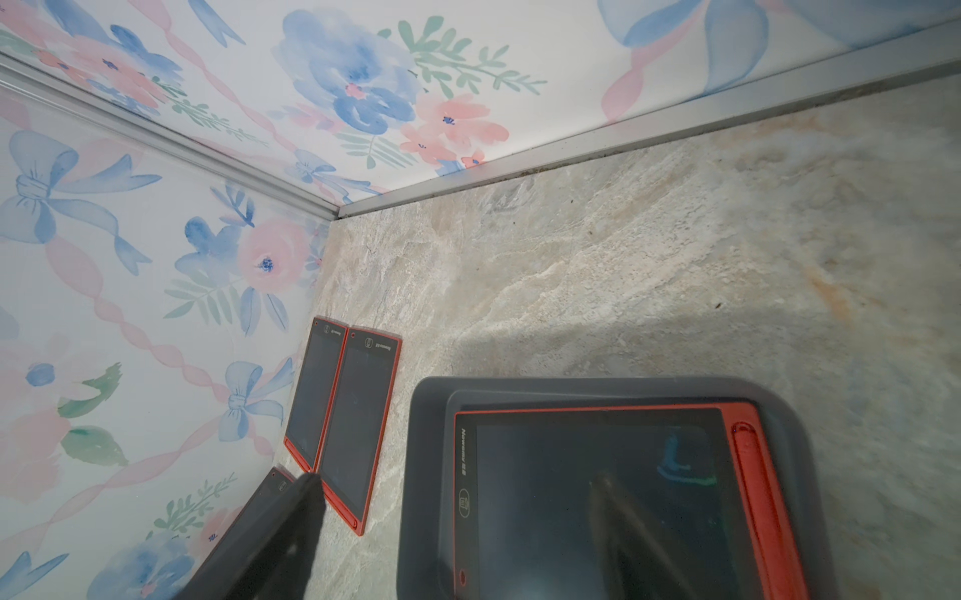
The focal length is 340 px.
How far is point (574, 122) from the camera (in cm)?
30.9
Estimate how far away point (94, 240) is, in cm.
50.4
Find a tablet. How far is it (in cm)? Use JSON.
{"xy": [625, 501], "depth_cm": 7.8}
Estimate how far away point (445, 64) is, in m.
0.29
